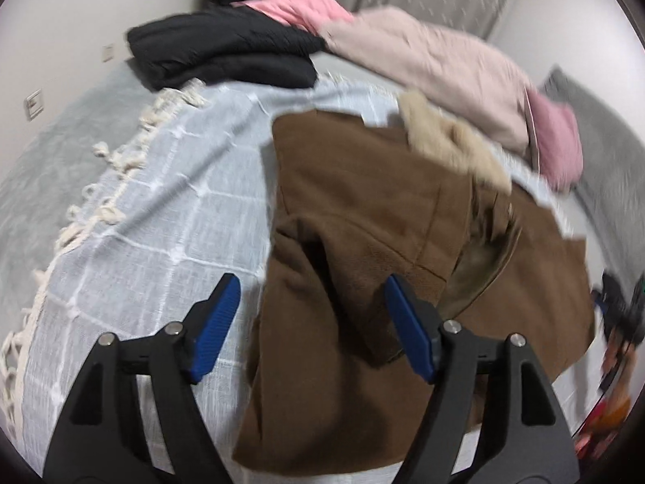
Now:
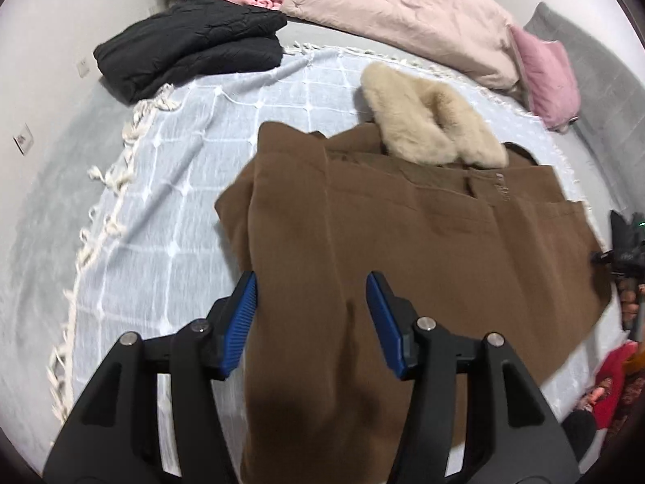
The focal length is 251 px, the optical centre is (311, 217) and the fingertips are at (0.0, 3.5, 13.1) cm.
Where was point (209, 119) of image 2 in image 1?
[239, 123]
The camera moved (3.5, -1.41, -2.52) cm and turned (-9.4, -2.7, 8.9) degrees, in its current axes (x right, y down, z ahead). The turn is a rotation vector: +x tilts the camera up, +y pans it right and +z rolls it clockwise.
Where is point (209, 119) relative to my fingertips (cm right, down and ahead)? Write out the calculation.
In image 1: (239, 123)
Lens distortion: too large to triangulate
Depth by eye ≈ 25.8 cm
Right of the camera ≈ -11.9 cm
Down from the camera ≈ -11.4 cm
Offset = (right, down, depth) − fingertips = (-11.9, -11.4, 25.8) − (0.0, 3.5, 13.1) = (-11.9, -14.9, 12.7) cm
Between the fingers? no
